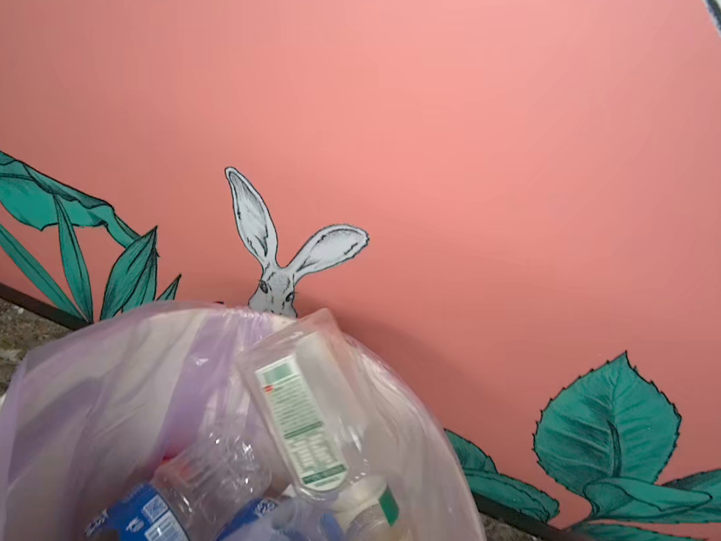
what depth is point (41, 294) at about 61.9 cm
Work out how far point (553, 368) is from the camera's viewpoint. about 50.3 cm
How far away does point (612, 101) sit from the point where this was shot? about 37.3 cm
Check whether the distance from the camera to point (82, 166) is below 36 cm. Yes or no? no
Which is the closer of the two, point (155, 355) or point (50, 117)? point (155, 355)
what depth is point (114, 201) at about 51.7 cm
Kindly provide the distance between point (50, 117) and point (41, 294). about 26.8 cm
